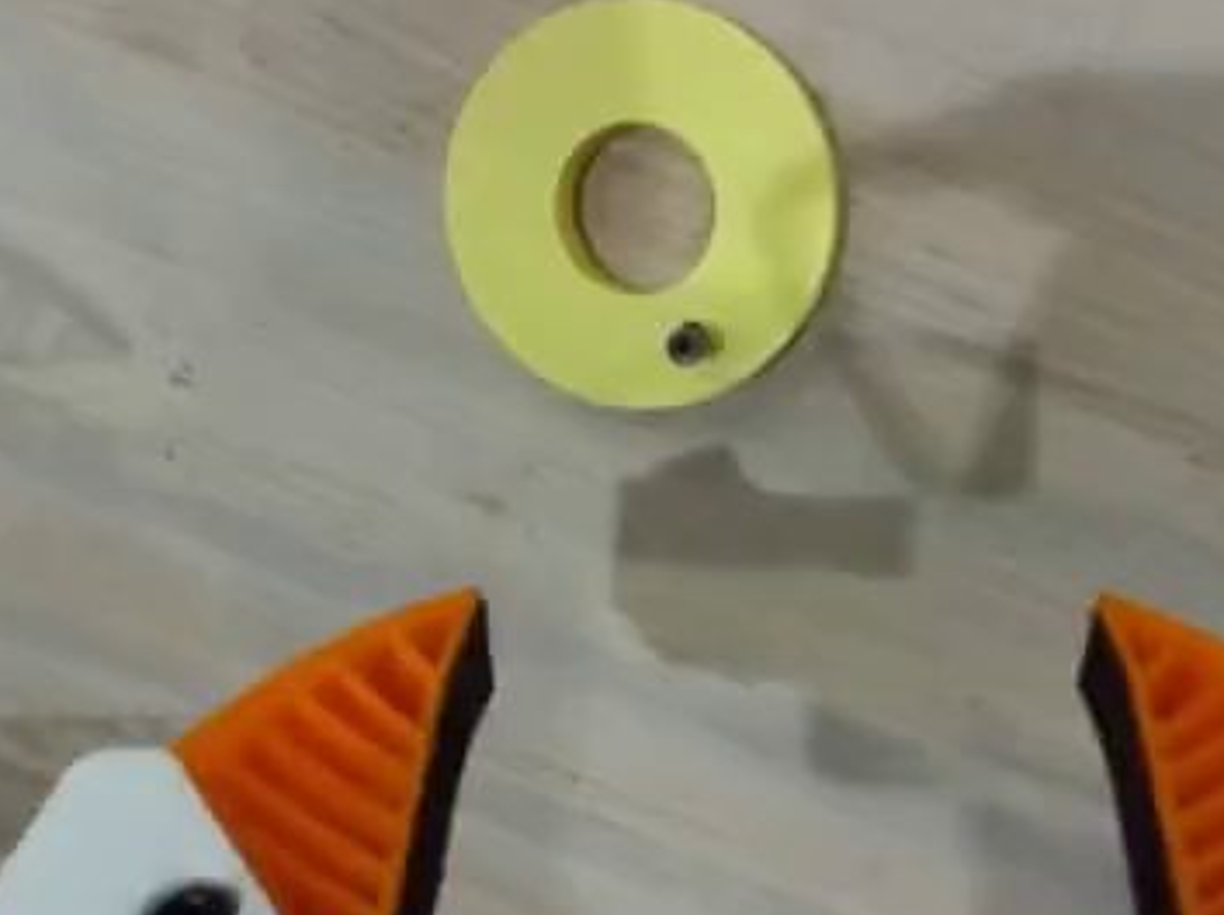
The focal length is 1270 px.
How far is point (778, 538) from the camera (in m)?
0.315
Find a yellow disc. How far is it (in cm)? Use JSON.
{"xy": [636, 60], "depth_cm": 27.4}
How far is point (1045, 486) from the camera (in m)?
0.302
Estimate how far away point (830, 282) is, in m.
0.293
